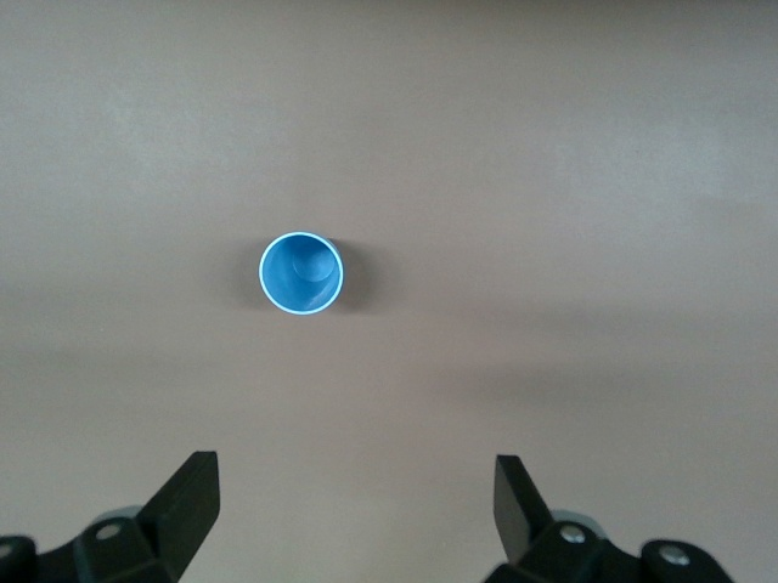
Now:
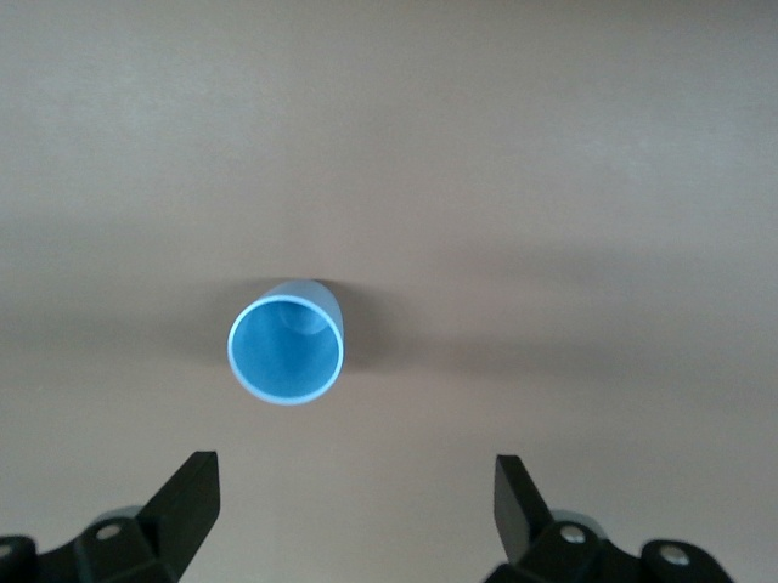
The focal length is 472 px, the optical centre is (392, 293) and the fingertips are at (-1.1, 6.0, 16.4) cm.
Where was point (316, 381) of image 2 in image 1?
[321, 301]
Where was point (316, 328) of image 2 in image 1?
[321, 276]
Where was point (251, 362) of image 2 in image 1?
[273, 284]
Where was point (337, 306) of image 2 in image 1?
[339, 253]
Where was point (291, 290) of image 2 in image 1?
[306, 232]
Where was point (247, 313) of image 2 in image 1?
[273, 246]
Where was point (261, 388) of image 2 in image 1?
[281, 303]
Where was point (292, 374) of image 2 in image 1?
[303, 300]
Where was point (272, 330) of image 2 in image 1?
[288, 272]
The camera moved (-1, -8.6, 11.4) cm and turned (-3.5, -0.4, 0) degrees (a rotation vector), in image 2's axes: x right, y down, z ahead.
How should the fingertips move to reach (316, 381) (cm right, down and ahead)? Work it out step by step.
Same point in image 1: (321, 301)
Lens distortion: small
With the camera's turn undone = (321, 301) rotated by (3.5, 0.4, 0) degrees = (324, 272)
Shift in y = 272 − 381 = -109 px
Pixels from centre = 272 − 293 = -21 px
Depth = (focal length × move down − pixels from centre × move ahead) / shift = (472 × (-8.6) − (-21) × 11.4) / (-109) = (-4059.2 − (-239.4)) / (-109) = -3819.8 / (-109) = 35.0 cm
Right of the camera = (x − centre x) × depth / focal length = (316 − 392) × 35.0 / 472 = -5.6 cm
Down from the camera = (y − centre y) × depth / focal length = (381 − 293) × 35.0 / 472 = 6.5 cm
From the fingertips = (right, down, depth) − fingertips = (-5.6, 6.5, 35.0) − (-1.1, 6.0, 16.4) = (-4.5, 0.5, 18.6) cm
Between the fingers? no
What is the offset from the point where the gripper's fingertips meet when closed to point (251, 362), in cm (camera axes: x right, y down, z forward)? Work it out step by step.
Same point in image 1: (273, 284)
Lens distortion: small
With the camera's turn undone = (273, 284) rotated by (3.5, 0.4, 0) degrees = (276, 255)
Shift in y = 255 − 362 = -107 px
Pixels from centre = 255 − 293 = -38 px
Depth = (focal length × move down − pixels from centre × move ahead) / shift = (472 × (-8.6) − (-38) × 11.4) / (-107) = (-4059.2 − (-433.2)) / (-107) = -3626 / (-107) = 33.9 cm
Right of the camera = (x − centre x) × depth / focal length = (251 − 392) × 33.9 / 472 = -10.1 cm
Down from the camera = (y − centre y) × depth / focal length = (362 − 293) × 33.9 / 472 = 5.0 cm
From the fingertips = (right, down, depth) − fingertips = (-10.1, 5.0, 33.9) − (-1.1, 6.0, 16.4) = (-9.0, -1.0, 17.5) cm
Between the fingers? no
